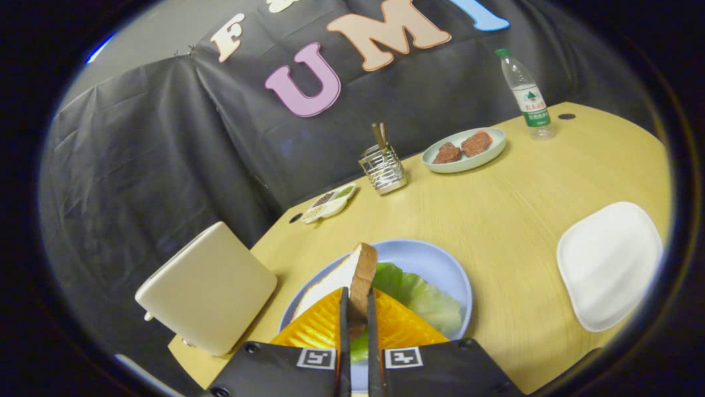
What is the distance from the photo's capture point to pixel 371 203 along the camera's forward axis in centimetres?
48.4

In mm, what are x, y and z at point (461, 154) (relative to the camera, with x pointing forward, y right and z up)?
(455, 255, 120)

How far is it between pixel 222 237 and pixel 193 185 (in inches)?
26.98

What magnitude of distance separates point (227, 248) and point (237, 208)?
0.703 m

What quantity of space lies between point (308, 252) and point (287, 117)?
718 mm

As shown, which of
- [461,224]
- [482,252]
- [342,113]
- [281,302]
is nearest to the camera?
[482,252]

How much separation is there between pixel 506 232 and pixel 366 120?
2.298 feet

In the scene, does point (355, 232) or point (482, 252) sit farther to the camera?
point (355, 232)

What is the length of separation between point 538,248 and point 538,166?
0.680 feet

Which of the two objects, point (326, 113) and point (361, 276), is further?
point (326, 113)

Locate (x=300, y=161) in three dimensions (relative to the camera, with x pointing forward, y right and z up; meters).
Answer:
(0.942, -0.233, 0.191)

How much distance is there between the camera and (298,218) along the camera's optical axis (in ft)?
2.240

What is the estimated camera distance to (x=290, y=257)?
435 mm

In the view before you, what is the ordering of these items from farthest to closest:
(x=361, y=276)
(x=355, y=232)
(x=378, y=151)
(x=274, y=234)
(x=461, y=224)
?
1. (x=274, y=234)
2. (x=378, y=151)
3. (x=355, y=232)
4. (x=461, y=224)
5. (x=361, y=276)

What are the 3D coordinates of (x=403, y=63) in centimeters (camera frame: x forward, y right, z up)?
(61.0, 17.4, 55.6)

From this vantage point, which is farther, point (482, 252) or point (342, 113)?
point (342, 113)

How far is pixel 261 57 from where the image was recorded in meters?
0.731

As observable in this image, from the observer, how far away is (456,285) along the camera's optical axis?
0.513 feet

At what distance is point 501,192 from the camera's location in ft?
0.886

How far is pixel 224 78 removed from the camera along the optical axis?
830 millimetres

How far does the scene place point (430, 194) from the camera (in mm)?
385

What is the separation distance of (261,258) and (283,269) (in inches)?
5.93

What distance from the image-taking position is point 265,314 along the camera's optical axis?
0.919 feet
